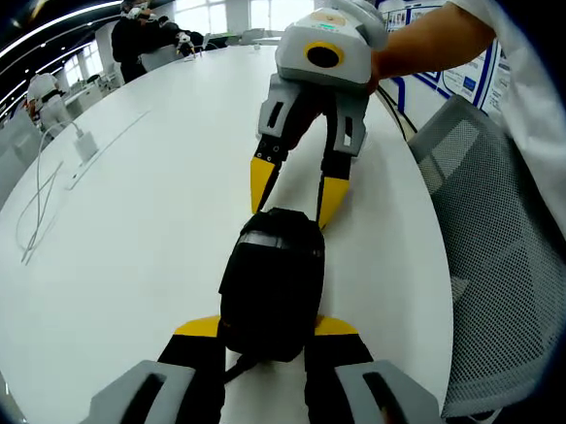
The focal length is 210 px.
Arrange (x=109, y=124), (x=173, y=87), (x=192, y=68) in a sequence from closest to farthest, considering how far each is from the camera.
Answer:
(x=109, y=124) → (x=173, y=87) → (x=192, y=68)

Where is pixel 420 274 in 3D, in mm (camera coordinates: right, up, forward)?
(141, -60, 168)

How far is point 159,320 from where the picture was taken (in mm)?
128

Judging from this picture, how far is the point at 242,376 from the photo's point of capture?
109 millimetres

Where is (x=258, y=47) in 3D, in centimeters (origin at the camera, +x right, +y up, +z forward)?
(-14.7, 114.6, 107.7)

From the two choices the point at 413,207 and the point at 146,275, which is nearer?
the point at 146,275

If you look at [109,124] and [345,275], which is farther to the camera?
[109,124]

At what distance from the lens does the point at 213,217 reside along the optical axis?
0.643 feet

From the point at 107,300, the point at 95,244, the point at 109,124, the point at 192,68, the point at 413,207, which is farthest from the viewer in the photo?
the point at 192,68

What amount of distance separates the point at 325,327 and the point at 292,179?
0.567 ft

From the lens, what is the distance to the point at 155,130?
0.31 metres

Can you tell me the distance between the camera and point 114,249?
0.531ft

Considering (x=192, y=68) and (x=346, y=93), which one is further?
(x=192, y=68)

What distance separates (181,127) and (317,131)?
0.780 feet

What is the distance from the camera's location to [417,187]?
248 millimetres

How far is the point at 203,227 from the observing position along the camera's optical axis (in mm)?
188

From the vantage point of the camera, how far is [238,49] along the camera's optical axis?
109.2 cm

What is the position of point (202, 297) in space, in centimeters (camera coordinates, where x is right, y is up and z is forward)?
(-6.4, -6.8, 14.6)

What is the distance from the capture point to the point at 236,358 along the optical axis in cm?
11.8

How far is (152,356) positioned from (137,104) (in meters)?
0.64

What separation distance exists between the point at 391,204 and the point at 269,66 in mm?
717

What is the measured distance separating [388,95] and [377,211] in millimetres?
3598

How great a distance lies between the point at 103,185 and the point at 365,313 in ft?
1.21
